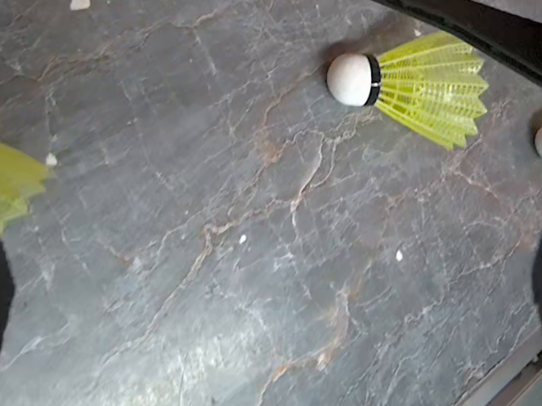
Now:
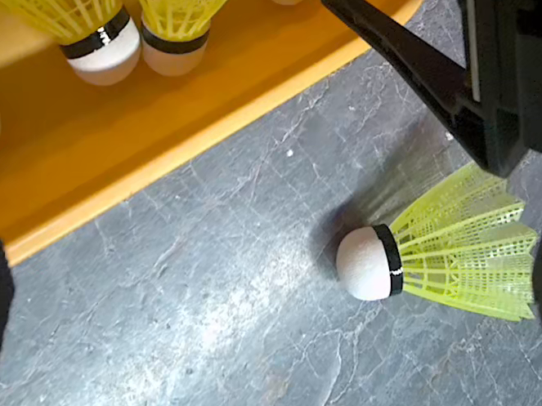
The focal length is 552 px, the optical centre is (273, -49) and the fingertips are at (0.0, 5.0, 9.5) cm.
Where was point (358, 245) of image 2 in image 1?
[347, 63]
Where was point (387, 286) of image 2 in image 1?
[365, 96]
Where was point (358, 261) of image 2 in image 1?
[346, 75]
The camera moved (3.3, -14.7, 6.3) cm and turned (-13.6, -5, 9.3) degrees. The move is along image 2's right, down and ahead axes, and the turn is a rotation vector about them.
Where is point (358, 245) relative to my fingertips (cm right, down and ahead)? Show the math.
In image 1: (347, 63)
Lens distortion: small
With the camera's turn undone = (347, 63) rotated by (13.6, 5, -9.3) degrees = (402, -86)
Disparity in y = -86 - 245 = -331 px
Pixels from centre = -86 - (-49) = -37 px
Depth = (focal length * move down - pixels from centre * move ahead) / disparity = (552 * (-14.7) - (-37) * 6.3) / (-331) = (-8114.4 - (-233.1)) / (-331) = -7881.3 / (-331) = 23.8 cm
Right of the camera ~ 3.7 cm
Down from the camera ~ 11.9 cm
Offset = (right, down, depth) - fingertips = (3.7, 11.9, 23.8) - (0.0, 5.0, 9.5) = (3.7, 6.9, 14.3) cm
Between the fingers? no
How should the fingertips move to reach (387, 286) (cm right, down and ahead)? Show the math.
In image 1: (365, 96)
Lens distortion: small
With the camera's turn undone = (365, 96) rotated by (13.6, 5, -9.3) degrees = (423, -57)
Disparity in y = -57 - 286 = -343 px
Pixels from centre = -57 - (-49) = -8 px
Depth = (focal length * move down - pixels from centre * move ahead) / disparity = (552 * (-14.7) - (-8) * 6.3) / (-343) = (-8114.4 - (-50.4)) / (-343) = -8064 / (-343) = 23.5 cm
Right of the camera ~ 4.9 cm
Down from the camera ~ 13.4 cm
Offset = (right, down, depth) - fingertips = (4.9, 13.4, 23.5) - (0.0, 5.0, 9.5) = (4.9, 8.4, 14.0) cm
Between the fingers? no
